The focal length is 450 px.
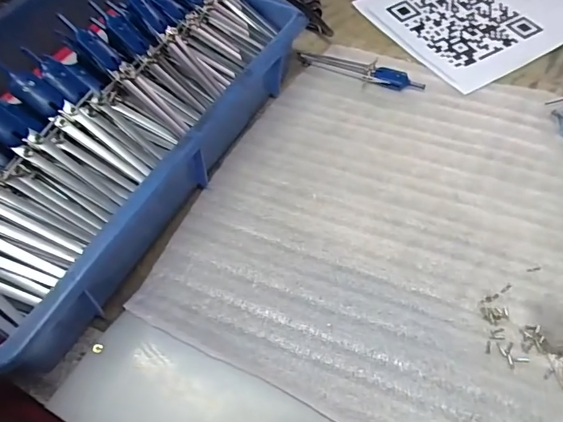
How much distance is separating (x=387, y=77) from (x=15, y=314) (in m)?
0.438

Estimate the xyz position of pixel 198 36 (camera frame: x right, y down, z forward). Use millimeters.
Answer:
(-84, -176, 456)

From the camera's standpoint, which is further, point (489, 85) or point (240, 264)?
point (489, 85)

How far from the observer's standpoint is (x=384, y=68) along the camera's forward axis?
0.533 meters

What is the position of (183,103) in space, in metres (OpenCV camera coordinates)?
(-0.091, -0.100, 0.422)

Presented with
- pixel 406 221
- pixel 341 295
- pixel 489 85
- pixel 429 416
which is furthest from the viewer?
pixel 489 85

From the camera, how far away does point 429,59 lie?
0.555 metres

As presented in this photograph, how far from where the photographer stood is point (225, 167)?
17.90 inches

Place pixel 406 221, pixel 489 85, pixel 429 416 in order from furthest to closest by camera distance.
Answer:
pixel 489 85, pixel 406 221, pixel 429 416

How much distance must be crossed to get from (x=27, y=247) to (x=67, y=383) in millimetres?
105

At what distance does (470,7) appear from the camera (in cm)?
61.8

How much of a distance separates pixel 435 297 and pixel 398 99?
0.794 feet

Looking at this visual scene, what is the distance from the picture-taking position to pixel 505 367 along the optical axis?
1.132 ft

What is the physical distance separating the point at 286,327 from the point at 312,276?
0.050m

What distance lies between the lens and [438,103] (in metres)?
0.508

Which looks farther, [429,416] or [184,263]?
[184,263]

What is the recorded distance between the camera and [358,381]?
33.8 centimetres

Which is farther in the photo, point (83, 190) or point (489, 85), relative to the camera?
point (489, 85)

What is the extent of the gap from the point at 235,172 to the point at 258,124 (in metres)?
0.072

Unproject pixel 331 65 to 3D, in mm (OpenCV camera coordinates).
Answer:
(61, -176, 548)

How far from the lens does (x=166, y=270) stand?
0.393 m

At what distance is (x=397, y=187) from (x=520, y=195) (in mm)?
116

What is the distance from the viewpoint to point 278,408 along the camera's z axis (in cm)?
32.6
